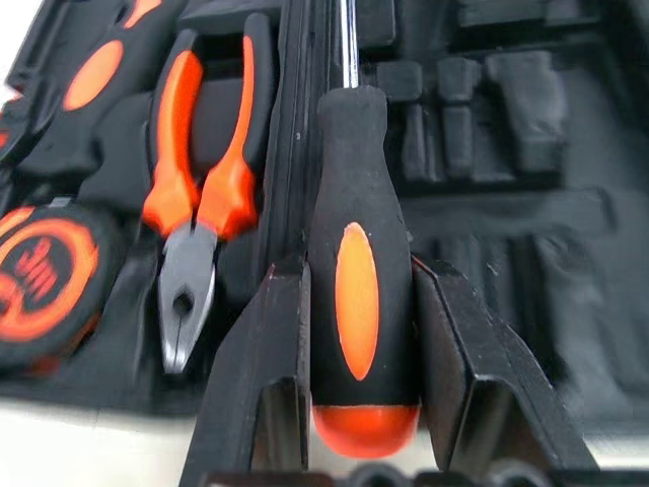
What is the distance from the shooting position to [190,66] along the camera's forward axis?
17.1cm

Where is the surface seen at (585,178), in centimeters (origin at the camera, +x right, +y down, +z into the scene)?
(9.3, -2.4, 14.1)

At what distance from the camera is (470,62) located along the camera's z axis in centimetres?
14.9

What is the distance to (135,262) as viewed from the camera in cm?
14.3

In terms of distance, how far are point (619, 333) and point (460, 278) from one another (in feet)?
0.245

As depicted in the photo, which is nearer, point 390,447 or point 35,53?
point 390,447

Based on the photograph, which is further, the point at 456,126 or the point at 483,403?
the point at 456,126

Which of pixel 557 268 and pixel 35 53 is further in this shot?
pixel 35 53

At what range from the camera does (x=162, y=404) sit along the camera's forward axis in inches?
4.71

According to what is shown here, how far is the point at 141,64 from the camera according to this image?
0.176m

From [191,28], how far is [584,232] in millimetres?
183

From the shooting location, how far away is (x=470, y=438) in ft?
0.199

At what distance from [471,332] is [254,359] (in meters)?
0.034

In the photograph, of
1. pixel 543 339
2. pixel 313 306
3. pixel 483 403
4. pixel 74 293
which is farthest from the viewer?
pixel 74 293

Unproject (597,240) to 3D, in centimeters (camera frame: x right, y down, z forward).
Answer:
(9.0, -0.1, 13.0)

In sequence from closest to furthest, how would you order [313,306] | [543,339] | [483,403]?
[483,403] < [313,306] < [543,339]

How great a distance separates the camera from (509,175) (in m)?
0.137

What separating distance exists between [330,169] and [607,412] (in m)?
0.093

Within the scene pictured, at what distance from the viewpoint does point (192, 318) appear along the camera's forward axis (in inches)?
5.15

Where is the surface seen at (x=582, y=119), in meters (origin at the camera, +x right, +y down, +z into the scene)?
(0.099, -0.048, 0.151)

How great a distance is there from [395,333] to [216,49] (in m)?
0.165

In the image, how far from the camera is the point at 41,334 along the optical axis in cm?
13.5

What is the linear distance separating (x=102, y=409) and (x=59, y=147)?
11.0cm
